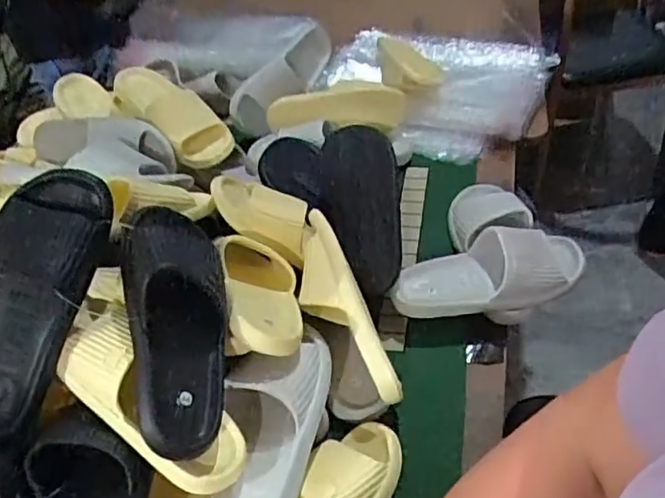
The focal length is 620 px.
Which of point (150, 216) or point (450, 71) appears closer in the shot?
point (150, 216)

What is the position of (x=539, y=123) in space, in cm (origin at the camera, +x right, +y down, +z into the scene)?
(39.2, -23.8, 116.9)

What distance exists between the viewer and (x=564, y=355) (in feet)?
5.206

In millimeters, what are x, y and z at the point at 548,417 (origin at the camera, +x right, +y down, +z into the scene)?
(141, 110, 401)

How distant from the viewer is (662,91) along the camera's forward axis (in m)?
2.279

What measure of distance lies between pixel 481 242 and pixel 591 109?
59.43 inches

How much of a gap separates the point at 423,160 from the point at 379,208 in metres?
0.223

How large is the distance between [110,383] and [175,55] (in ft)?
2.602

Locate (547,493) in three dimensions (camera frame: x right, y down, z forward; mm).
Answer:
(137, 156, 393)

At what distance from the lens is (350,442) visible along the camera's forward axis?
0.719m

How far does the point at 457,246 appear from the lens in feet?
3.269

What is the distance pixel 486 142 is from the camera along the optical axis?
111.1 centimetres

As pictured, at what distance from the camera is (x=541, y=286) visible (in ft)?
2.719

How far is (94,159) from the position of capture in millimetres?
927

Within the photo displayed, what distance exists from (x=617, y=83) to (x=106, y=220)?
1.794 m

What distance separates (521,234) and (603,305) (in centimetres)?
93.2

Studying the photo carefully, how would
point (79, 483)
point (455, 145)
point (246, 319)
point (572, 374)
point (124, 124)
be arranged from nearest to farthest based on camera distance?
point (79, 483) → point (246, 319) → point (124, 124) → point (455, 145) → point (572, 374)

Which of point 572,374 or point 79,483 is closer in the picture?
point 79,483

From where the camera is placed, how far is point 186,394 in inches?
24.47

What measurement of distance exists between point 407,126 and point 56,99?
64.1 cm

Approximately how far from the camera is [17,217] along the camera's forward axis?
2.117 ft

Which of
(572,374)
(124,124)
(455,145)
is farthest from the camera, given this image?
(572,374)

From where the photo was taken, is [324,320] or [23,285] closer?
[23,285]
